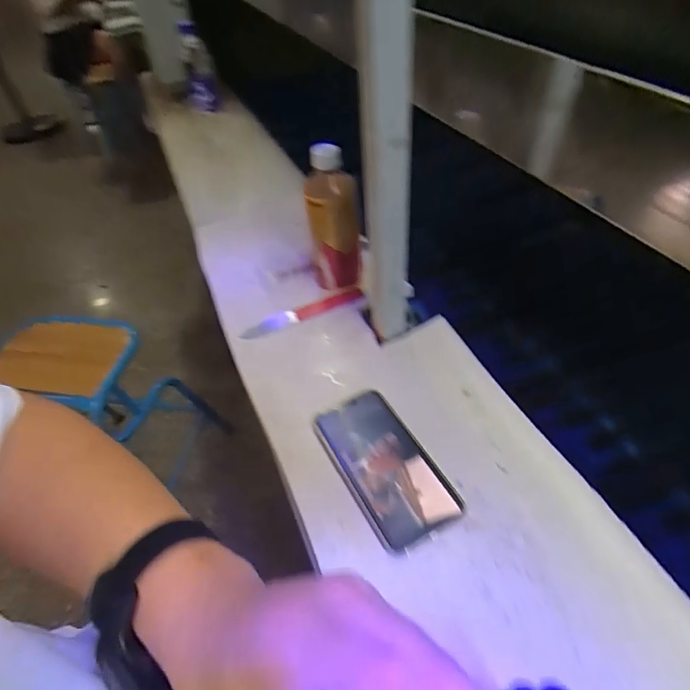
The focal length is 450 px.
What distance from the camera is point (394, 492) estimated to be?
1.361 feet

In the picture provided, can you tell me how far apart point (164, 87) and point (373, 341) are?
4.589ft

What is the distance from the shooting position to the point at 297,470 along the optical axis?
48.0 cm

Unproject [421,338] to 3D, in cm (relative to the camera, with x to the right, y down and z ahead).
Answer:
(9.2, -0.8, 54.7)

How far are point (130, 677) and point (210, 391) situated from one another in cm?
133.1

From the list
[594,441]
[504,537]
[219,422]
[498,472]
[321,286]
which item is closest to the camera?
[504,537]

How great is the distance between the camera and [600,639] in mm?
327

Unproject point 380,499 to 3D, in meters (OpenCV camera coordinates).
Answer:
(0.032, 0.141, 0.412)

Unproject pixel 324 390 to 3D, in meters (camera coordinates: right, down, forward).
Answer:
(-0.024, 0.052, 0.518)

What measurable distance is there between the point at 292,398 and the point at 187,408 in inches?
33.93

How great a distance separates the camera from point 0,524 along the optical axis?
0.295 m

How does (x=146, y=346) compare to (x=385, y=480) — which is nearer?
(x=385, y=480)

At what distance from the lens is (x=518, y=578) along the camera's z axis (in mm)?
367

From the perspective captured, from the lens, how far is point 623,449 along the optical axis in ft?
1.633

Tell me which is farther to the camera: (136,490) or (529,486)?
(529,486)

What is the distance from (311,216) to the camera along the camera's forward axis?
0.584m

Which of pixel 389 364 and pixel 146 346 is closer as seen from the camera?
pixel 389 364

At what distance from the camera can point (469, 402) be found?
49.2 centimetres

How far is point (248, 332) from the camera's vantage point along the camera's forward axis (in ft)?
1.937

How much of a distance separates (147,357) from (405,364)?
51.19 inches

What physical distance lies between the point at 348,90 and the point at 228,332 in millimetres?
603

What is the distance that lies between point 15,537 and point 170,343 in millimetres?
1404

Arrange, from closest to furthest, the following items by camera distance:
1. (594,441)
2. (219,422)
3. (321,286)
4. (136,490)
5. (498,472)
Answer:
(136,490) → (498,472) → (594,441) → (321,286) → (219,422)
